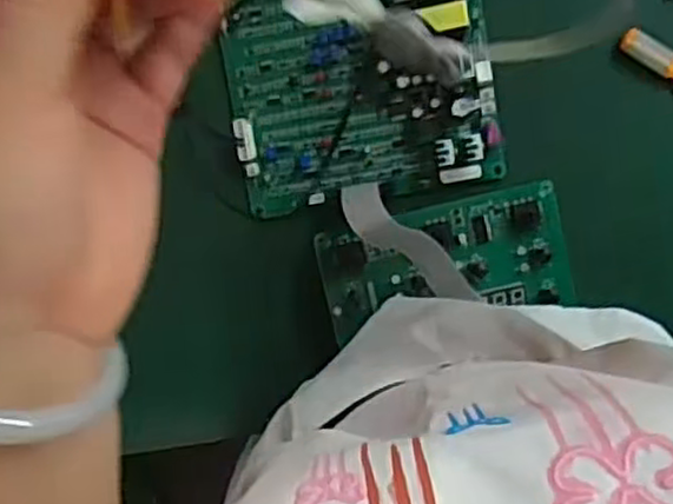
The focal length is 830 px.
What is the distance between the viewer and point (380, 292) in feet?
1.878

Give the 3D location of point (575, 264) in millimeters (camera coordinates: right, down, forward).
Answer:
(164, 9, 574)

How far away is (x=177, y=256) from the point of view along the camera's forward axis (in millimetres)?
575

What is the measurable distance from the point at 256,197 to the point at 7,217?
0.393m

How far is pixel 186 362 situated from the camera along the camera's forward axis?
582mm

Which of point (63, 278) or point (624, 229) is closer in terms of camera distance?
point (63, 278)

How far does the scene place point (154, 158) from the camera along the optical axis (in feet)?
0.870

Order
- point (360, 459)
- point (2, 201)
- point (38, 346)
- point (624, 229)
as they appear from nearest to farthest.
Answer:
1. point (2, 201)
2. point (38, 346)
3. point (360, 459)
4. point (624, 229)

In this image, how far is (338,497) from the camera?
242mm

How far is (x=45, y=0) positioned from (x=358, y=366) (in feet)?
1.066

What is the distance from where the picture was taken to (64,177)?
0.210 m

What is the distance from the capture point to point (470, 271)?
22.37 inches

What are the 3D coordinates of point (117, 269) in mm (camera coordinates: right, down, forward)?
(-62, 5, 234)

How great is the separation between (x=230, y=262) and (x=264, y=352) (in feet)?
0.227

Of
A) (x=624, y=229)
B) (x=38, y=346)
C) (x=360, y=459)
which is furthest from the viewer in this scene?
(x=624, y=229)

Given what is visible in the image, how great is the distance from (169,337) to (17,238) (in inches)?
15.15

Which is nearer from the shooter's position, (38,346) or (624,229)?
(38,346)

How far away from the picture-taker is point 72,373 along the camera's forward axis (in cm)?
23.4

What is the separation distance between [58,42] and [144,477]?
433mm

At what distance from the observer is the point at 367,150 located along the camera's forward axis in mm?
582

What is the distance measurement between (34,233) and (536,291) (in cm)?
42.5

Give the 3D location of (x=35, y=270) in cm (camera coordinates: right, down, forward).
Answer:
(-7.5, 0.5, 20.7)

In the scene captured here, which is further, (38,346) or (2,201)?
(38,346)
